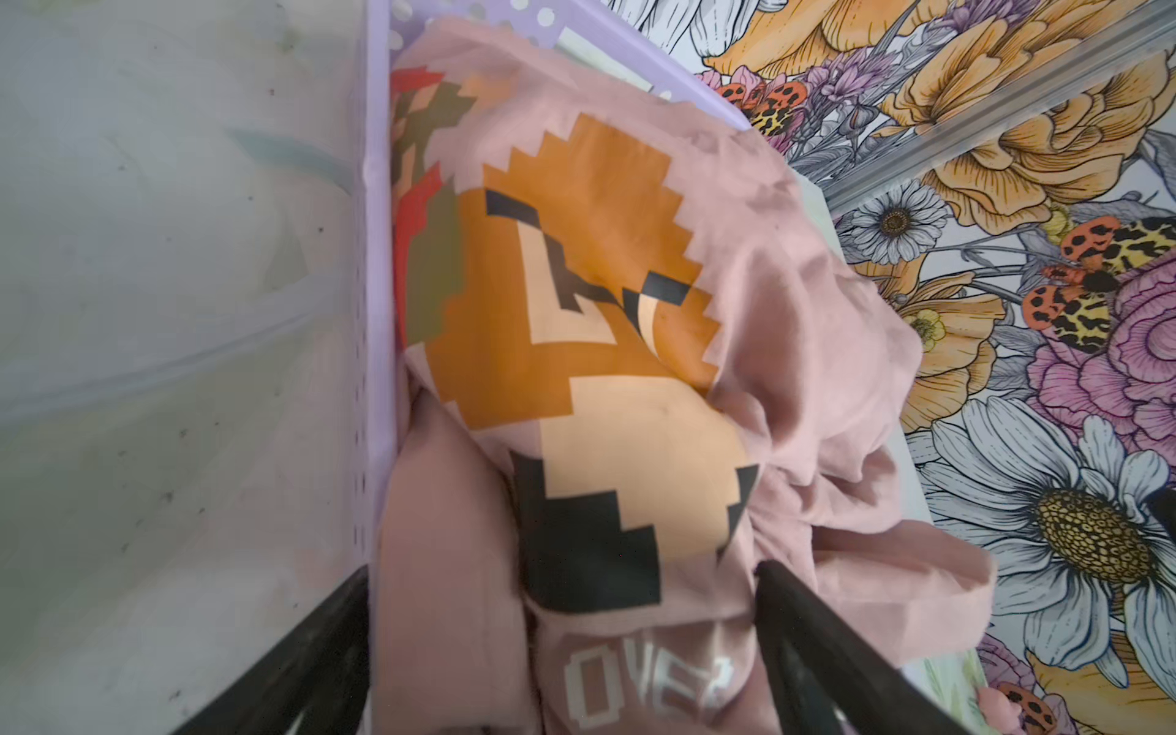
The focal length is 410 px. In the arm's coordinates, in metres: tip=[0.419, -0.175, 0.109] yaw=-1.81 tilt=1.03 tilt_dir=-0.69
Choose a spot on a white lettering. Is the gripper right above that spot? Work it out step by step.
White lettering: at (644, 679)
Going straight down, the gripper lands at: (570, 593)
Gap right in the picture ≈ 0.003 m
Gap up in the picture ≈ -0.012 m
Picture right, in the arm's axes = (cos(yaw), sin(yaw)) = (cos(-1.81), sin(-1.81)) = (-0.237, -0.972)
Picture up, in the arm's axes = (-sin(yaw), cos(yaw)) = (0.972, -0.237)
Move = gap right × picture right + gap up × picture up = 0.003 × (-0.237, -0.972) + (-0.012) × (0.972, -0.237) = (-0.012, 0.000) m
Target = tip + move = (0.419, -0.175) + (-0.012, 0.000) = (0.407, -0.175) m
Distance to move = √((-0.012)² + 0.000²) = 0.012 m
Lined up (within 0.02 m)? 0.012 < 0.02, so yes
